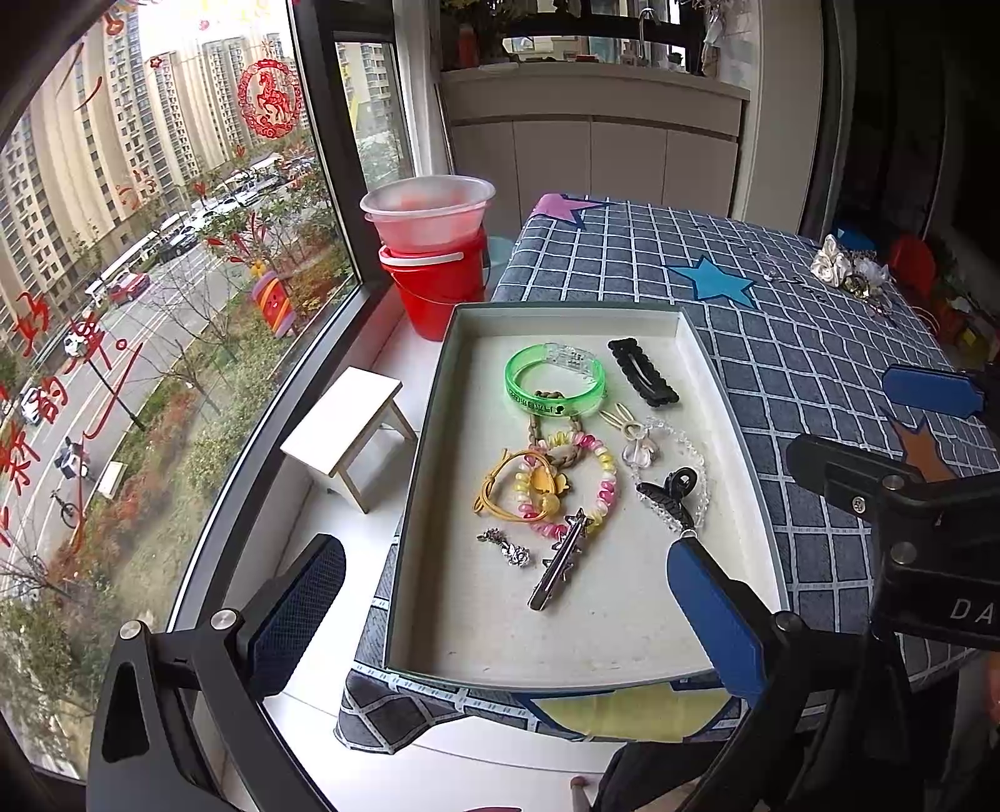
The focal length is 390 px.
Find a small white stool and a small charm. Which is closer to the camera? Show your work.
Small white stool: at (349, 431), depth ≈ 78.3 cm
Small charm: at (506, 548), depth ≈ 21.7 cm
Comparison: 21.7 < 78.3
Answer: small charm
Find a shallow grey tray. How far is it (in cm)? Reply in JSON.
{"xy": [438, 386], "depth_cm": 27.2}
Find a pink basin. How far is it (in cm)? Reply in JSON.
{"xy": [429, 224], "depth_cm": 91.3}
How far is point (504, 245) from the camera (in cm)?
148.0
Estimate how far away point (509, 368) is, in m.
0.290
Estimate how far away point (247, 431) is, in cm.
78.7
